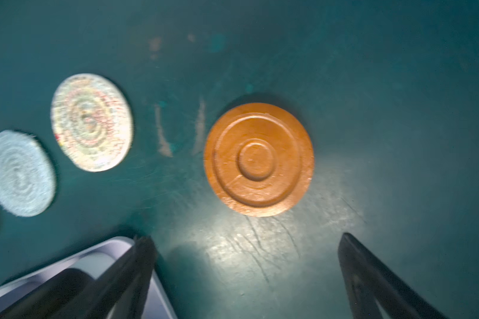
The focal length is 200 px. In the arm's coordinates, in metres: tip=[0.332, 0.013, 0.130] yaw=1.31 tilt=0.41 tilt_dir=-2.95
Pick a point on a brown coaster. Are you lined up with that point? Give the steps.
Brown coaster: at (259, 149)
Spot straight below the gripper: (260, 173)
Offset right in the image ≈ -0.001 m
Offset up in the image ≈ 0.024 m
Image right, in the arm's axes = (cos(yaw), sin(yaw)) = (cos(1.31), sin(1.31)) = (0.258, 0.966)
Image up, in the arm's axes = (-sin(yaw), cos(yaw)) = (-0.966, 0.258)
Move = offset right × image right + offset up × image up = -0.001 × (0.258, 0.966) + 0.024 × (-0.966, 0.258) = (-0.023, 0.005) m
Goal = tip + move = (0.332, 0.013) + (-0.023, 0.005) = (0.309, 0.018) m
Length of the move = √((-0.023)² + 0.005²) = 0.024 m
Lined up (within 0.02 m)? 0.024 ≥ 0.02, so no
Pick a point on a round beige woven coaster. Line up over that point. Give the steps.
Round beige woven coaster: at (90, 113)
Spot straight below the gripper: (260, 173)
Offset right in the image ≈ -0.194 m
Offset up in the image ≈ 0.058 m
Image right, in the arm's axes = (cos(yaw), sin(yaw)) = (cos(1.31), sin(1.31)) = (0.258, 0.966)
Image up, in the arm's axes = (-sin(yaw), cos(yaw)) = (-0.966, 0.258)
Move = offset right × image right + offset up × image up = -0.194 × (0.258, 0.966) + 0.058 × (-0.966, 0.258) = (-0.106, -0.172) m
Goal = tip + move = (0.332, 0.013) + (-0.106, -0.172) = (0.226, -0.159) m
Length of the move = √((-0.106)² + (-0.172)²) = 0.202 m
Lined up already (within 0.02 m)? 0.202 ≥ 0.02, so no
